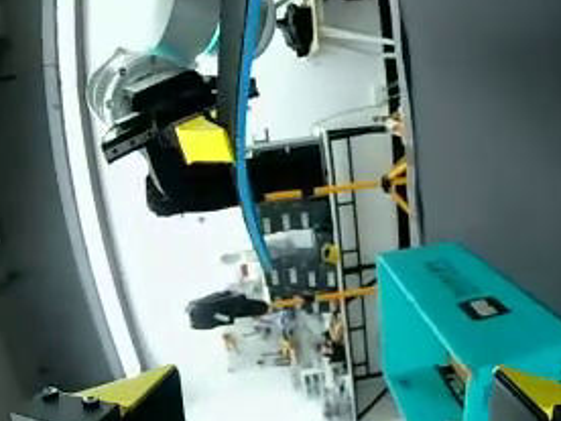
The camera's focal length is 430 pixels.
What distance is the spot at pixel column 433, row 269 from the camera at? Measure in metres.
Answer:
The camera is 0.661 m from the spot at pixel column 433, row 269.
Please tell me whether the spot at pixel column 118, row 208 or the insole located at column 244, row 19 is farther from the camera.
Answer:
I think the spot at pixel column 118, row 208.
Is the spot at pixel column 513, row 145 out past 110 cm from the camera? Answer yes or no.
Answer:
No.
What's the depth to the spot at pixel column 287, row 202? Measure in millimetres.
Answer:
Depth: 2836 mm.
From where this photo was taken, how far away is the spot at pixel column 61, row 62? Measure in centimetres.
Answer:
The depth is 268.8 cm.
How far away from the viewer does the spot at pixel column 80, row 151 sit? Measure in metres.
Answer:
That's 2.873 m.
